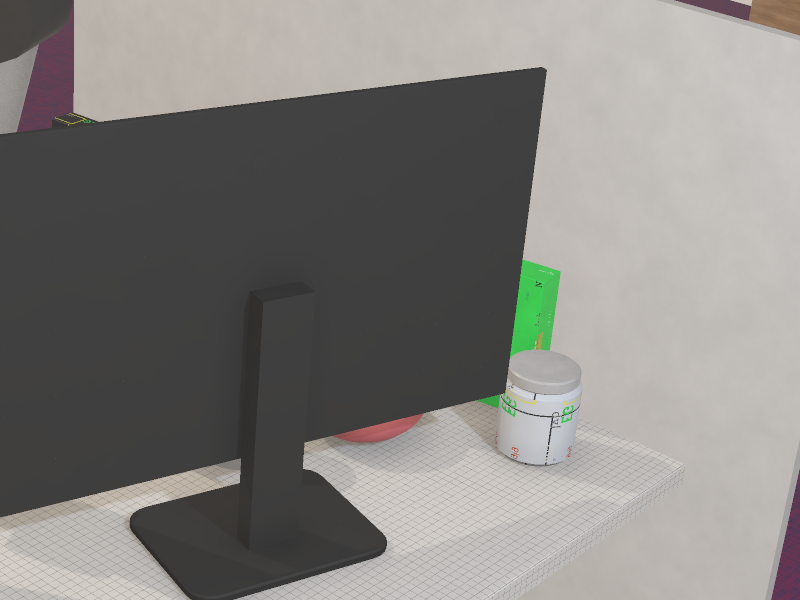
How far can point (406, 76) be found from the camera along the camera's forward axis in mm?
2392

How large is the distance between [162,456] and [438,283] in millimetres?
323

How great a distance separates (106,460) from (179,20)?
1239 mm

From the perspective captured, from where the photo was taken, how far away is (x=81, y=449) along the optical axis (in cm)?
154.4

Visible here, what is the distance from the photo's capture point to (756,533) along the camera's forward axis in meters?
2.230

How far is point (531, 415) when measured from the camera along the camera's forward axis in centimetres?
185.1

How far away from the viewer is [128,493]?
176.3 centimetres

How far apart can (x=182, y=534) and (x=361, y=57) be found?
0.959m

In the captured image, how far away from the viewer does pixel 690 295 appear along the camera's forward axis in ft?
7.187

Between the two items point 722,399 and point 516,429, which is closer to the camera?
point 516,429

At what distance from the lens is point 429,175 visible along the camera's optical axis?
163.7 centimetres

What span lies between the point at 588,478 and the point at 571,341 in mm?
489

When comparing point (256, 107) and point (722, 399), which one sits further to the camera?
point (722, 399)

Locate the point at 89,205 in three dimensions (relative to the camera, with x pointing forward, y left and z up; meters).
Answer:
(1.445, 0.262, 0.080)

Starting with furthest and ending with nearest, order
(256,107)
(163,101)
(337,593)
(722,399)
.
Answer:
1. (163,101)
2. (722,399)
3. (337,593)
4. (256,107)

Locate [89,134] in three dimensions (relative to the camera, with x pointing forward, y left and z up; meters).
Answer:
(1.417, 0.257, 0.137)

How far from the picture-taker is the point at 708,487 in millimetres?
2259
